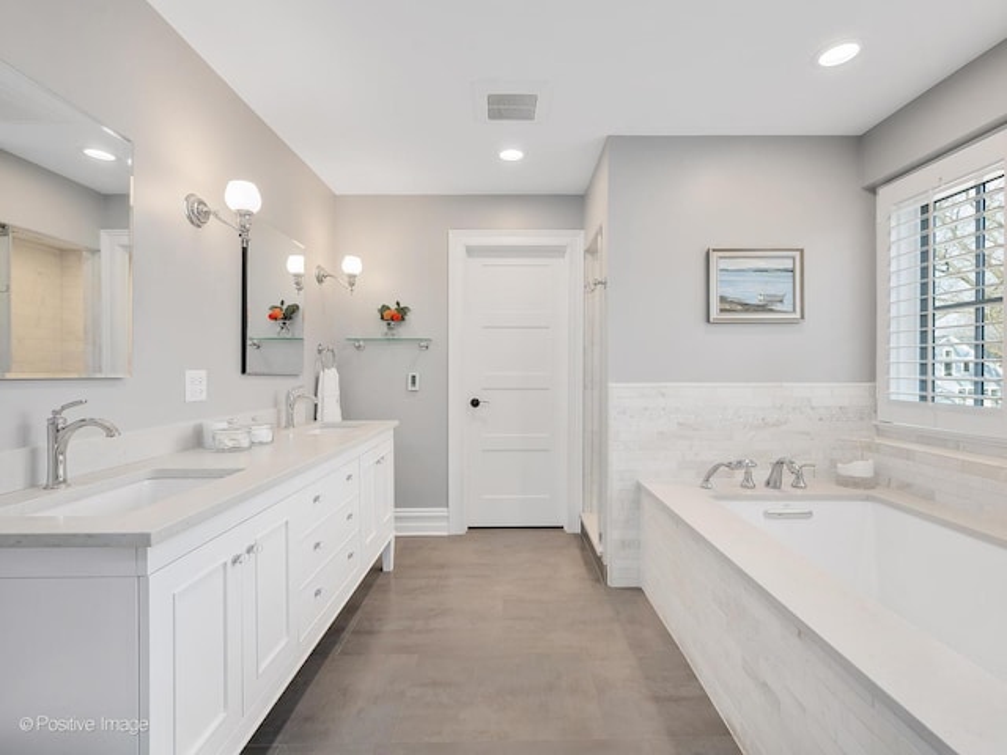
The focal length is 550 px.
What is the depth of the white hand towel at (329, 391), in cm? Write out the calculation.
Opposite edges: (326, 367), (329, 422)
Physical size ≈ 34.7 cm
Apparent size = √((329 - 326)² + (422 - 367)²) = 55 px
Depth = focal length · physical size / apparent size = 550 · 34.7 / 55 = 347.0 cm
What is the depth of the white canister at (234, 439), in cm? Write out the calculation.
Opposite edges: (213, 439), (250, 437)
Physical size ≈ 14.8 cm
Apparent size = √((250 - 213)² + (439 - 437)²) = 37 px
Depth = focal length · physical size / apparent size = 550 · 14.8 / 37 = 220.0 cm
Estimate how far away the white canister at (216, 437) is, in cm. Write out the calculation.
Opposite edges: (217, 420), (217, 450)
Physical size ≈ 11.9 cm
Apparent size = 450 - 420 = 30 px
Depth = focal length · physical size / apparent size = 550 · 11.9 / 30 = 218.2 cm
